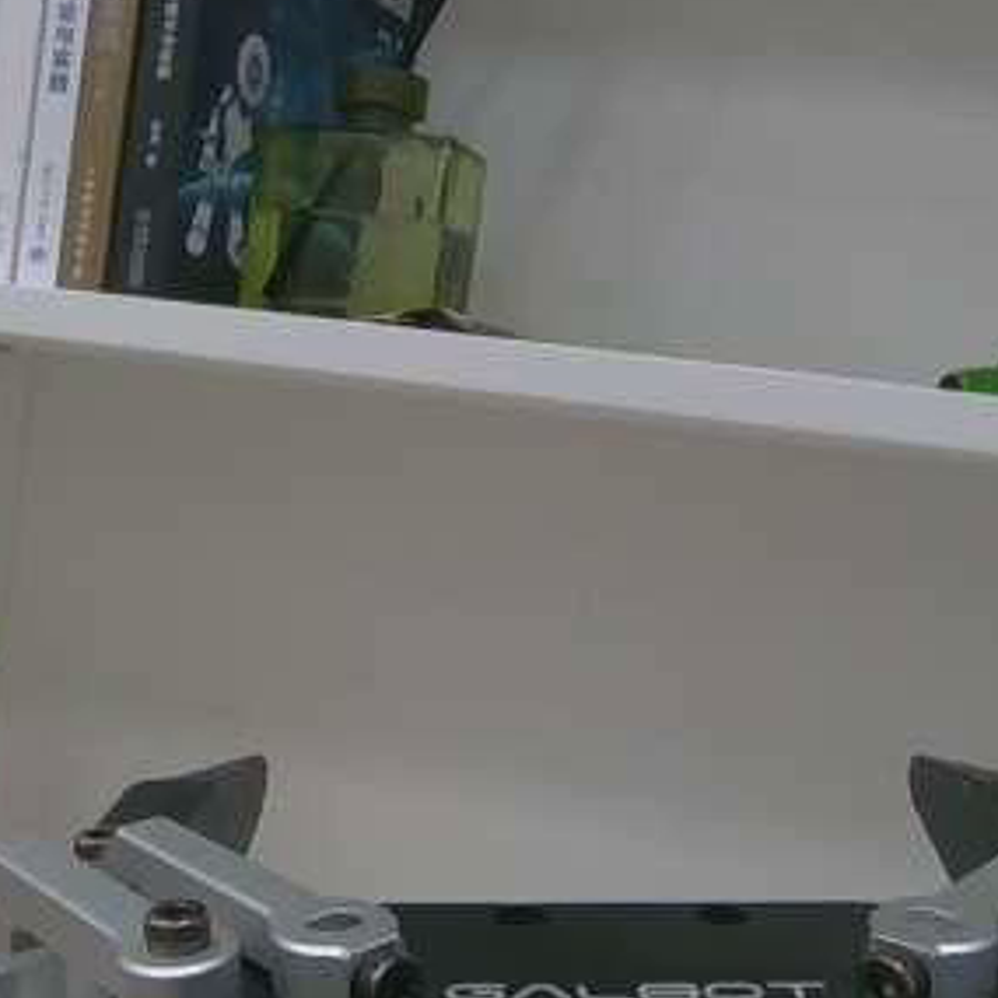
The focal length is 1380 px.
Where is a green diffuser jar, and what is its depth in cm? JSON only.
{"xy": [362, 204], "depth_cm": 57.6}
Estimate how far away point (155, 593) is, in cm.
72.9
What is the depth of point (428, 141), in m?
0.570
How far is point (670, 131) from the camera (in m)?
0.681
